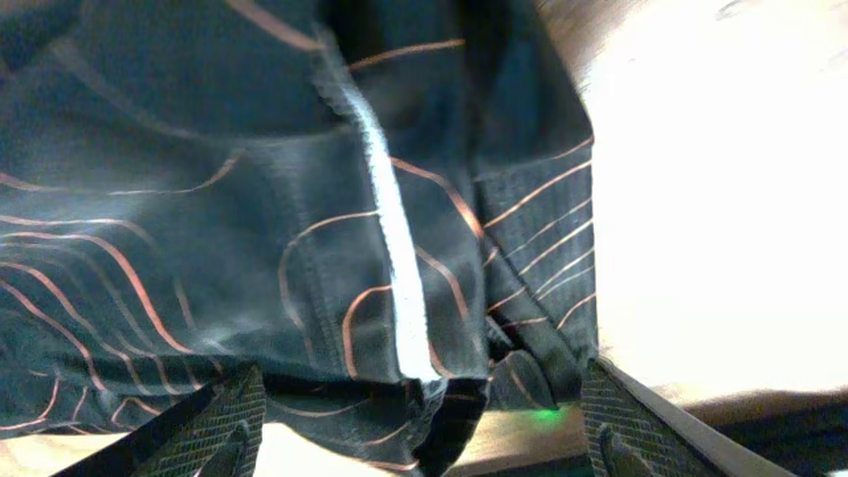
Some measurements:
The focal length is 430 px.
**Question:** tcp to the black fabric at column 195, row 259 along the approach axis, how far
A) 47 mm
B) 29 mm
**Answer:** B)

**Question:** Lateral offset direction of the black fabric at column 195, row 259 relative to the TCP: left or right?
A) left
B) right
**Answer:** A)

